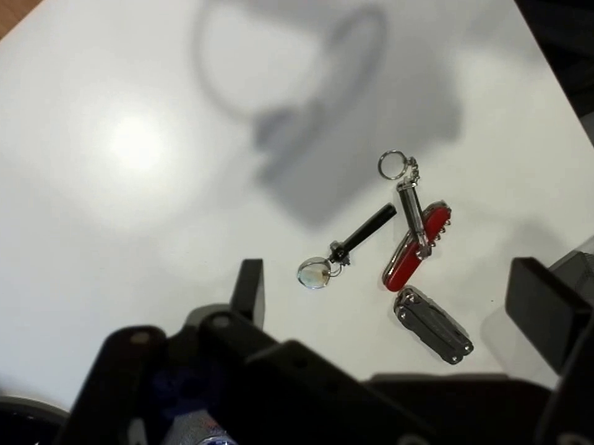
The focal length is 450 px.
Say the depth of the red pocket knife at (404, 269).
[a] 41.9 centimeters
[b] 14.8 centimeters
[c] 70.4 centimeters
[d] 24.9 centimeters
a
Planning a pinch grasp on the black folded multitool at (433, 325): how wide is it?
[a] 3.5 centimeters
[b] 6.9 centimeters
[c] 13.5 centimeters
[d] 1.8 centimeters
a
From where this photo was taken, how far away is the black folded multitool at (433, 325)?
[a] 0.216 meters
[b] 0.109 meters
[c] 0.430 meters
c
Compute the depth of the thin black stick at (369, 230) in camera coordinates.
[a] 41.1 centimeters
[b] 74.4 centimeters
a
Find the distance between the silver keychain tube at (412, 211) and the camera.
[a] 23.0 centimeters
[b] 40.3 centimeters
b
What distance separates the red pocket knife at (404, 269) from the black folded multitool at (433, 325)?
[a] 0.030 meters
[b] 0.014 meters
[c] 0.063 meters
c
